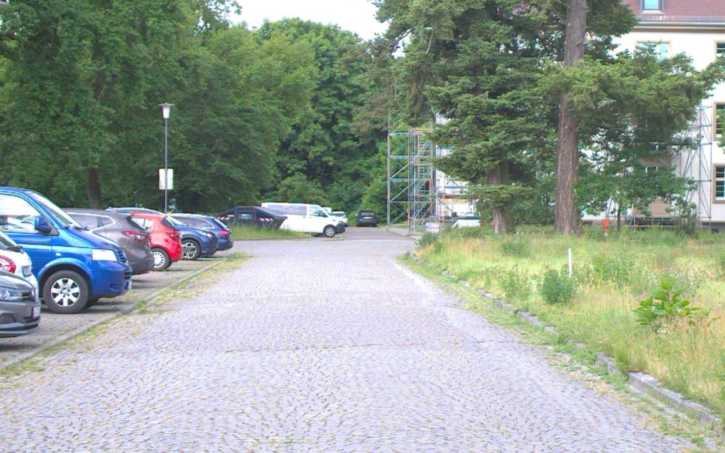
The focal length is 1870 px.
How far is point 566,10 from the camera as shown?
73.8 m

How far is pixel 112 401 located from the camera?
1508 cm

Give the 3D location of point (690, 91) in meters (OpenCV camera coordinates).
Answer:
(11.52, -4.72, 65.78)

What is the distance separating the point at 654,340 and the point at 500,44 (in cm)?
5046

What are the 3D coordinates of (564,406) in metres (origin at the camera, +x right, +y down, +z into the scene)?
(1.60, 1.41, 14.77)

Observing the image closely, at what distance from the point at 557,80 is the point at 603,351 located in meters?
47.5

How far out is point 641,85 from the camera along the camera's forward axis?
210 ft

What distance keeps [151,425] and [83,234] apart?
15870mm

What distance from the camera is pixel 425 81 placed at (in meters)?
70.4

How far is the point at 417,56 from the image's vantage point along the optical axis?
70.3 metres

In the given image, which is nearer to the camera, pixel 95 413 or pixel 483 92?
pixel 95 413

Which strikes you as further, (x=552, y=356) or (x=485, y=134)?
(x=485, y=134)

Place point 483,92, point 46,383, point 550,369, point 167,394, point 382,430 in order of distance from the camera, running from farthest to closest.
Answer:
point 483,92
point 550,369
point 46,383
point 167,394
point 382,430

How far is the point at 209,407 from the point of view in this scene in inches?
563

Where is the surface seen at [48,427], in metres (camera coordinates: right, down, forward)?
(-2.19, 1.39, 13.07)

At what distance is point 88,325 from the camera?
25533 mm

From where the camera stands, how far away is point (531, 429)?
1313 cm

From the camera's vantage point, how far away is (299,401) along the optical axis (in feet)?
48.2

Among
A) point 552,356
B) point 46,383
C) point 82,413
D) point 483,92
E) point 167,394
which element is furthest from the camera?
point 483,92

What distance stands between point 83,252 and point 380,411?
15.4 m

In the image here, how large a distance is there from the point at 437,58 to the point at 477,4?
3061mm

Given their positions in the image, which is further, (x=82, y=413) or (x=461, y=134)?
(x=461, y=134)

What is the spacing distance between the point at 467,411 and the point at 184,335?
9144 mm
